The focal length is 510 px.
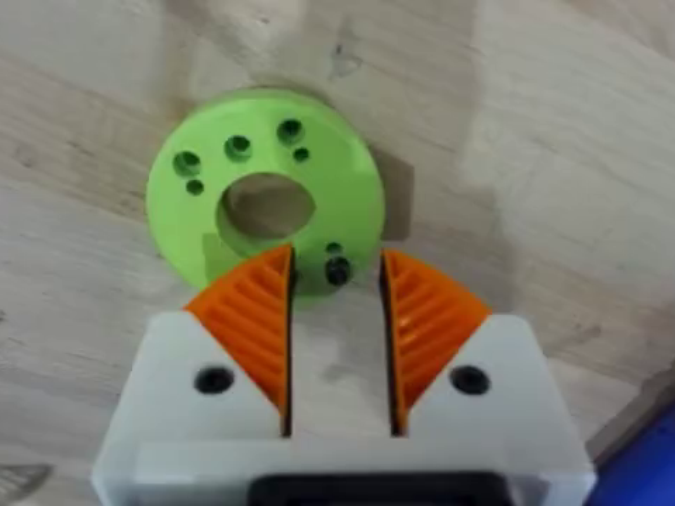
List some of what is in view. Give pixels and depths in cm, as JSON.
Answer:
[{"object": "small dark screw", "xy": [336, 264], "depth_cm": 20.2}]

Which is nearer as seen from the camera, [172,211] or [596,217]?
[172,211]

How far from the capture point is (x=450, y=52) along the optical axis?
0.18 m

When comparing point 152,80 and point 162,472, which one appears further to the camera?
point 152,80

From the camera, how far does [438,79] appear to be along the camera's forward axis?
0.18 m

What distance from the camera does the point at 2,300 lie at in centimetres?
22.5

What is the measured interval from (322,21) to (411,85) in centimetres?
3.8

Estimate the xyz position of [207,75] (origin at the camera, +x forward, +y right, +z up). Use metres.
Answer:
(0.180, -0.046, 0.063)

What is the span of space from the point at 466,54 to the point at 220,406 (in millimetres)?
142

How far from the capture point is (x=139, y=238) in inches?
8.37

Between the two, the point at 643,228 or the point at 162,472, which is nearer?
the point at 162,472

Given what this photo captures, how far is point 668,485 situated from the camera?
0.26 metres

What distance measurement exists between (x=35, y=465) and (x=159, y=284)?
0.15 metres

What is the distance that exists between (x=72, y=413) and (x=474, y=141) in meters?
0.24

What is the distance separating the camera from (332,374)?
0.844 feet

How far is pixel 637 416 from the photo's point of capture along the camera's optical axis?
0.925 feet

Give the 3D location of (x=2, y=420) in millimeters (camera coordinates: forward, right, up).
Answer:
(263, -173, -87)

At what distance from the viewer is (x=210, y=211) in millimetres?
185
